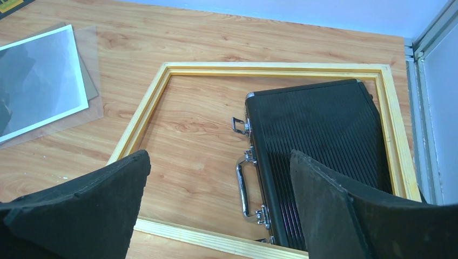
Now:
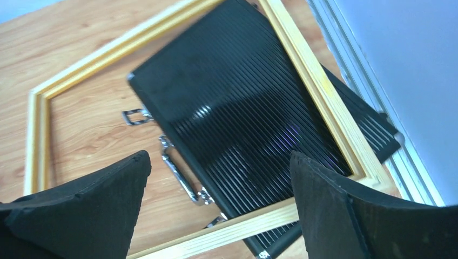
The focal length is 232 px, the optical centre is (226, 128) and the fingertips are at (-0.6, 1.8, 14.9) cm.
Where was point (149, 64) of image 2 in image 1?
[270, 94]
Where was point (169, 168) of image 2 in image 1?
[237, 178]
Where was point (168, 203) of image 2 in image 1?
[221, 204]
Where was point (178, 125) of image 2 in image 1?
[272, 152]
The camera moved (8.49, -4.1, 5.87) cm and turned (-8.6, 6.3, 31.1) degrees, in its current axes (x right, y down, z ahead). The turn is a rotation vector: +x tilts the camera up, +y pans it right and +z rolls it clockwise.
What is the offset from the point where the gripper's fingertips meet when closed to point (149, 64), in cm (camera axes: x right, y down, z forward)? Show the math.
Match in image 1: (270, 94)
Lens distortion: small
With the camera's turn undone = (270, 94) rotated by (8.6, -6.3, -31.1) degrees = (213, 48)
Parallax in x = 213 - 149 = 64 px
Pixels from centre = 213 - 226 = -13 px
Depth = (focal length * move right - pixels from centre * move ahead) / parallax = (232 * 8.49 - (-13) * 5.87) / 64 = (1969.68 - (-76.31)) / 64 = 2045.99 / 64 = 32.0 cm
Right of the camera = (x - centre x) * depth / focal length = (149 - 226) * 32.0 / 232 = -10.6 cm
Down from the camera = (y - centre y) * depth / focal length = (64 - 128) * 32.0 / 232 = -8.8 cm
Offset = (right, down, depth) - fingertips = (-10.6, -8.8, 32.0) - (-0.6, 1.8, 14.9) = (-10.0, -10.6, 17.1) cm
Between the fingers? no
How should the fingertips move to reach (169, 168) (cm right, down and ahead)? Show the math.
Match in image 1: (237, 178)
Lens distortion: small
With the camera's turn undone = (237, 178) rotated by (8.6, -6.3, -31.1) degrees = (227, 138)
Parallax in x = 227 - 169 = 58 px
Pixels from centre = 227 - 226 = 1 px
Depth = (focal length * move right - pixels from centre * move ahead) / parallax = (232 * 8.49 - 1 * 5.87) / 58 = (1969.68 - 5.87) / 58 = 1963.81 / 58 = 33.9 cm
Right of the camera = (x - centre x) * depth / focal length = (169 - 226) * 33.9 / 232 = -8.3 cm
Down from the camera = (y - centre y) * depth / focal length = (168 - 128) * 33.9 / 232 = 5.8 cm
Offset = (right, down, depth) - fingertips = (-8.3, 5.8, 33.9) - (-0.6, 1.8, 14.9) = (-7.7, 4.0, 19.0) cm
Between the fingers? no
